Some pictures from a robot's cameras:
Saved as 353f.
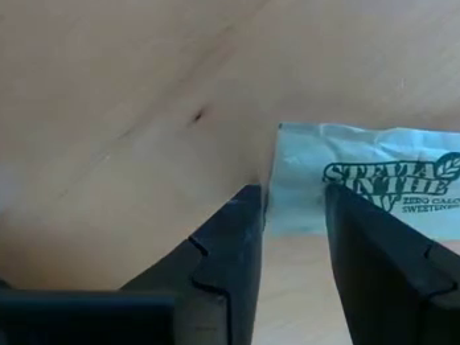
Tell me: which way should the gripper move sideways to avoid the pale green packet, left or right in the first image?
left
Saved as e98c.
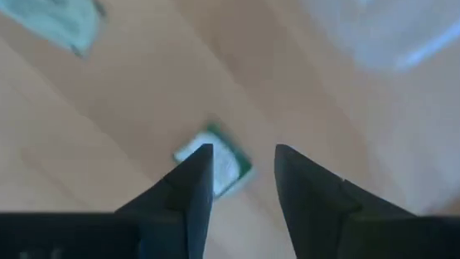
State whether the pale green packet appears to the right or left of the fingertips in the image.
left
